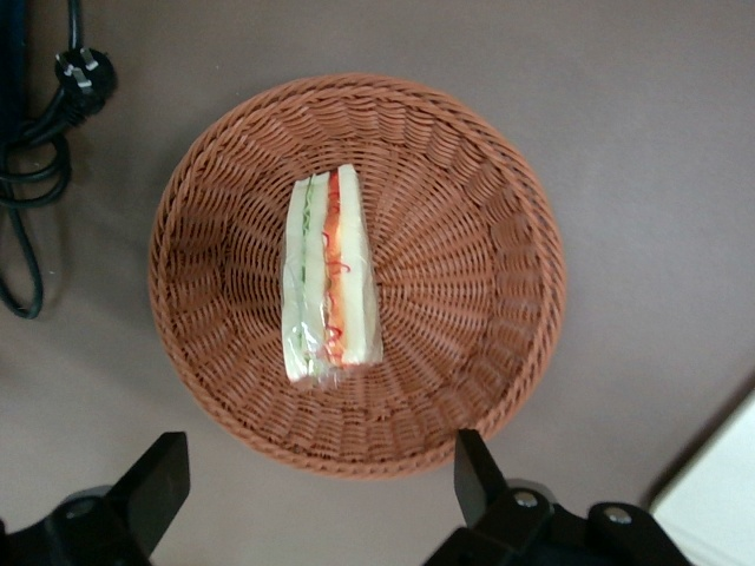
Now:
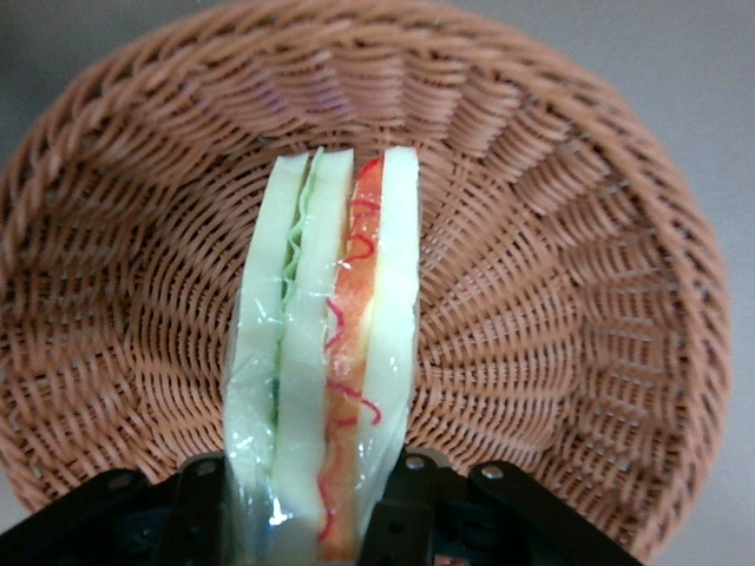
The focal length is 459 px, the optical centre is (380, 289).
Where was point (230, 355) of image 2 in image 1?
[284, 254]
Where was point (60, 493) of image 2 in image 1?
[205, 379]
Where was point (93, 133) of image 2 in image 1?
[201, 170]
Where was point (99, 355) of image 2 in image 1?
[212, 301]
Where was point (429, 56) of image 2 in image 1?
[354, 97]
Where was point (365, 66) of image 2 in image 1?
[325, 109]
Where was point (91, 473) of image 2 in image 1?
[219, 370]
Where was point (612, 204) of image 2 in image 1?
[469, 151]
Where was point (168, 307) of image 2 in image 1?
[245, 266]
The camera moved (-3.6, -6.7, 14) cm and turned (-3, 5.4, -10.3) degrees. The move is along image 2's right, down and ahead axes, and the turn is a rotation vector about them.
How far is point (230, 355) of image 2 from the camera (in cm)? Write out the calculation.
In image 1: (284, 254)
Lens distortion: small
Without the rotation = (284, 254) rotated by (3, -5.4, 10.3) degrees = (248, 208)
Disparity in y = 208 - 355 = -147 px
Pixels from centre = 208 - 289 = -81 px
Depth = (focal length * move down - pixels from centre * move ahead) / disparity = (459 * (-6.7) - (-81) * 14) / (-147) = (-3075.3 - (-1134)) / (-147) = -1941.3 / (-147) = 13.2 cm
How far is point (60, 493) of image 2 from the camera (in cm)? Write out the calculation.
In image 1: (205, 379)
Lens distortion: small
Without the rotation = (205, 379) rotated by (3, -5.4, 10.3) degrees = (143, 320)
Disparity in y = 320 - 493 = -173 px
Pixels from centre = 320 - 289 = 31 px
Depth = (focal length * move down - pixels from centre * move ahead) / disparity = (459 * (-6.7) - 31 * 14) / (-173) = (-3075.3 - 434) / (-173) = -3509.3 / (-173) = 20.3 cm
